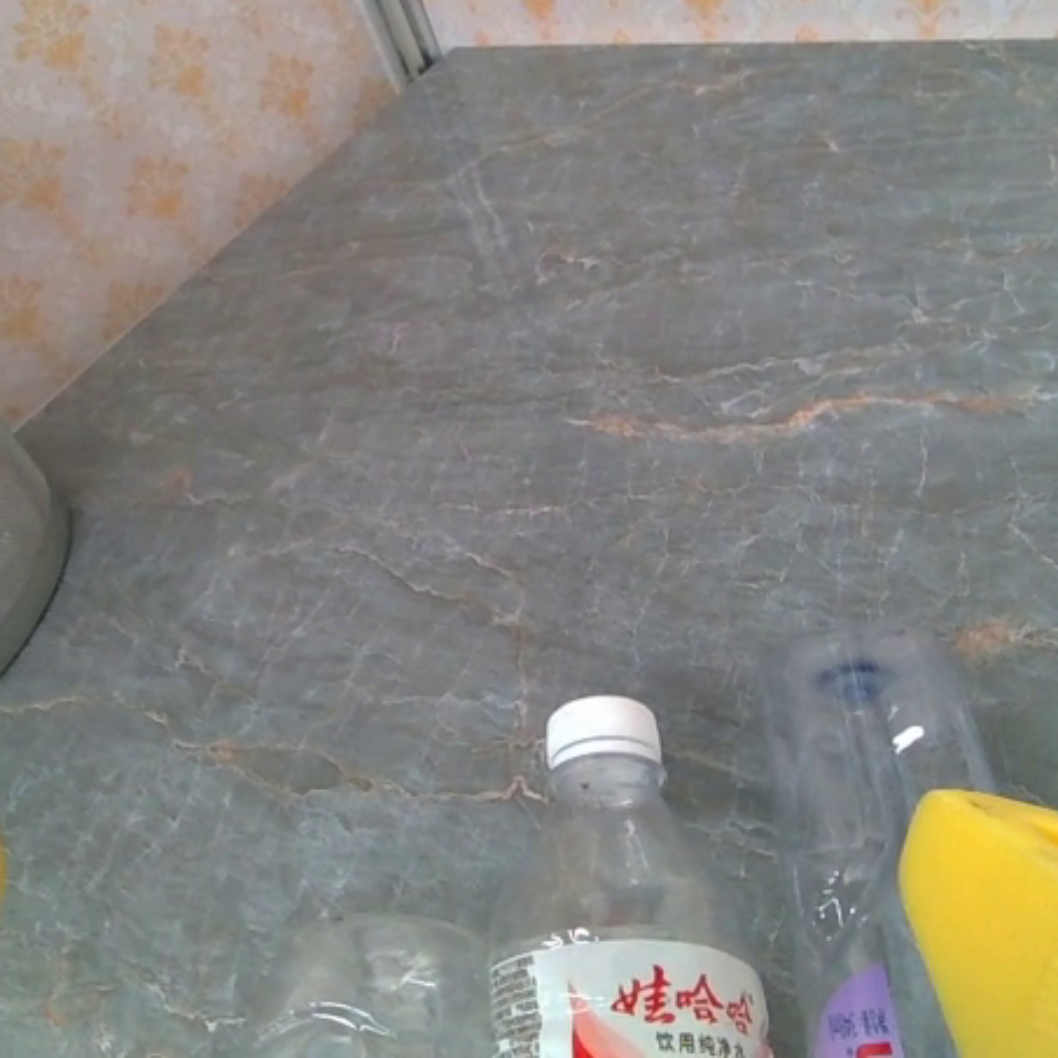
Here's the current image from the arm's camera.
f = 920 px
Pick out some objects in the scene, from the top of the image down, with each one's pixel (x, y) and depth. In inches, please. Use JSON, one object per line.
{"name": "plastic water bottle", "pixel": [865, 722], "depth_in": 9.7}
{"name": "plastic water bottle", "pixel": [613, 937], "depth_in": 7.8}
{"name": "clear plastic cup", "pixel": [358, 984], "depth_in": 9.4}

